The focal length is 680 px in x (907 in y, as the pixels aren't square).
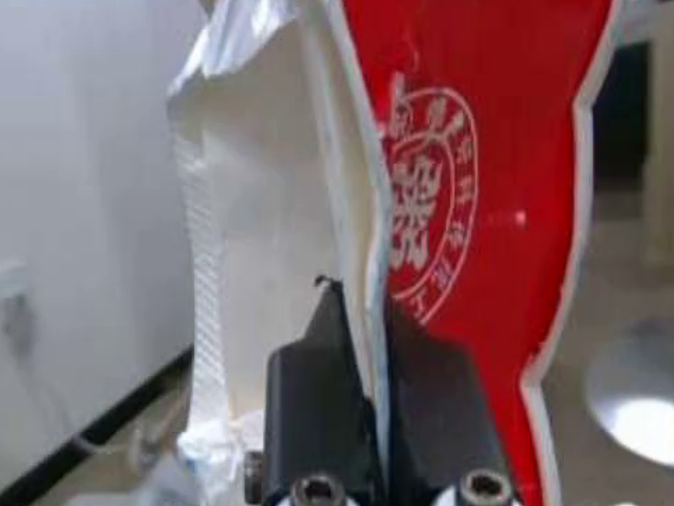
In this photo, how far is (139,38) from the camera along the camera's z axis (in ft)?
5.537

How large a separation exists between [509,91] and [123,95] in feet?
5.264

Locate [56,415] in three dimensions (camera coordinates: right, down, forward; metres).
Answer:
(-0.640, 0.277, 1.492)

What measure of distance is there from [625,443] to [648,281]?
556 mm

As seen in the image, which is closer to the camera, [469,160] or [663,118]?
[469,160]

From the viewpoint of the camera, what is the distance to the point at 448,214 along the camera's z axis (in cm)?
16.3

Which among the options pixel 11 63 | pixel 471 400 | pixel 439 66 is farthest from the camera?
pixel 11 63

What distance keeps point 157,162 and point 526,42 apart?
1.644 metres

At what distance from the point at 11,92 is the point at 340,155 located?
1497 millimetres

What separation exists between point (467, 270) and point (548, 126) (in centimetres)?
3.2

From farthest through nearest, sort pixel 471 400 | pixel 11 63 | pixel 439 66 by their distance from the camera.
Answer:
pixel 11 63, pixel 439 66, pixel 471 400

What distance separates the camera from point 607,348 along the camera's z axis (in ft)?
4.127

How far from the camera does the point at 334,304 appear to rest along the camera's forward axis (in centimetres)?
12.9

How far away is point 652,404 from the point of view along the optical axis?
3.504 ft

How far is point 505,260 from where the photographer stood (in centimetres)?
17.2

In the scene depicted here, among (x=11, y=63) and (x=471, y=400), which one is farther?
(x=11, y=63)

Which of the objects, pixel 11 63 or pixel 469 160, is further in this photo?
pixel 11 63

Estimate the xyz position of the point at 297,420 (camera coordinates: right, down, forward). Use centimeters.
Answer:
(-0.6, 2.0, 10.5)

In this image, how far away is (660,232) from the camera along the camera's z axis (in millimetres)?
1515

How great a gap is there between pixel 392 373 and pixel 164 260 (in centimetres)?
168.3

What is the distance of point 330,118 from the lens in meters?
0.117

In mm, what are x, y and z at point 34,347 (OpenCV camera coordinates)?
(-669, 155, 1450)

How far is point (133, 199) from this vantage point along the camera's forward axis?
1.659 m
